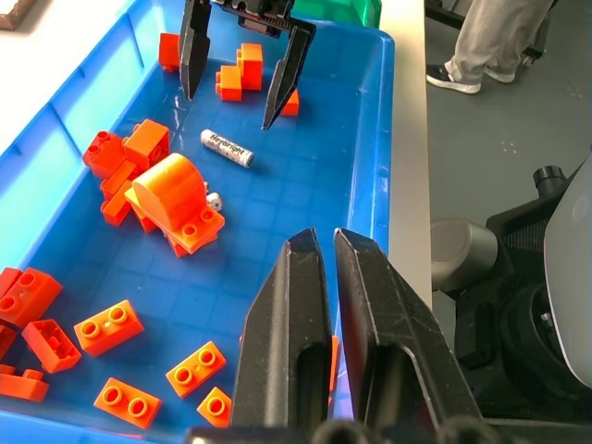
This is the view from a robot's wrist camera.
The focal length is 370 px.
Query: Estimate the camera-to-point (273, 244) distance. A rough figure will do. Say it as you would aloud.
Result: Two hundred fifty-three millimetres
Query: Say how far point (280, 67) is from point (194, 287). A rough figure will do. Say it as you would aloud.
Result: One hundred sixty-three millimetres
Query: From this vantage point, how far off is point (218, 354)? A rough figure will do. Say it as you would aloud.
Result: Two hundred millimetres
